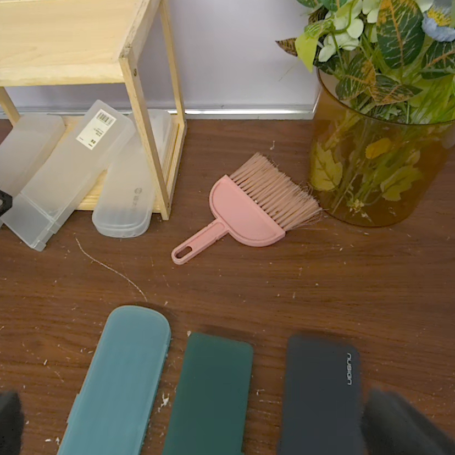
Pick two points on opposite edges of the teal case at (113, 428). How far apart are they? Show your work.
Actual size ≈ 7.8 cm
Edge pixels: (70, 413), (143, 439)
Apparent size = √((143 − 70)² + (439 − 413)²) = 77 px
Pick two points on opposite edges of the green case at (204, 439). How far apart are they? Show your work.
Actual size ≈ 6.8 cm
Edge pixels: (167, 431), (241, 447)
Apparent size = √((241 − 167)² + (447 − 431)²) = 76 px
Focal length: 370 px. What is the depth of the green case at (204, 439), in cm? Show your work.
Depth = focal length × actual size / apparent size = 370 × 6.8 / 76 = 33.1 cm
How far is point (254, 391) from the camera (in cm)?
37.9
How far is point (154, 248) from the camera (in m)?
0.500
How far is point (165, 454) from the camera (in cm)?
33.8
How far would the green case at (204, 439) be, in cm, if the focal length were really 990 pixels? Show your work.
Depth = focal length × actual size / apparent size = 990 × 6.8 / 76 = 88.6 cm
